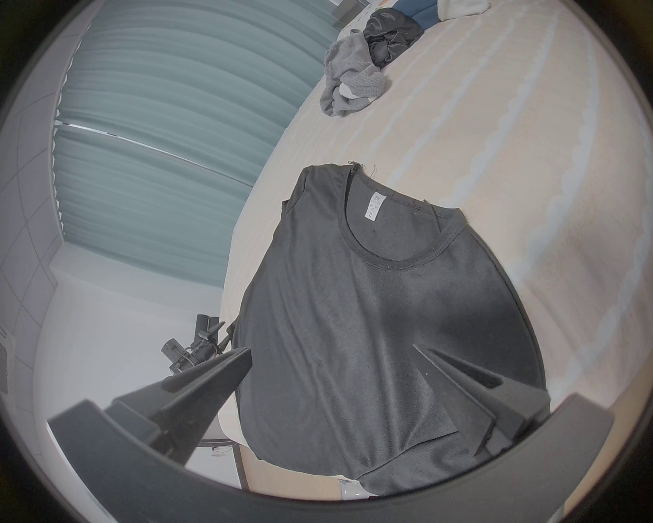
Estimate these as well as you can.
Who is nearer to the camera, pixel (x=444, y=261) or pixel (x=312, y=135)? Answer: pixel (x=444, y=261)
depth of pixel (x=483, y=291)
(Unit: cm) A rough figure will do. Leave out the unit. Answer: 9
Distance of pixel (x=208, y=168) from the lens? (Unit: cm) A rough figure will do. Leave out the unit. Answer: 123
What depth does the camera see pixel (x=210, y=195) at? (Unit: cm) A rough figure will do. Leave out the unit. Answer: 140
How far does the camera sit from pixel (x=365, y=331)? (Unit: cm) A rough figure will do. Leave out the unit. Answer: 16
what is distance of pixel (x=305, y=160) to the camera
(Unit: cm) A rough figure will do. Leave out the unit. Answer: 43
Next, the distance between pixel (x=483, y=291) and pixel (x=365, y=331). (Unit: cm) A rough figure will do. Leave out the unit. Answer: 11
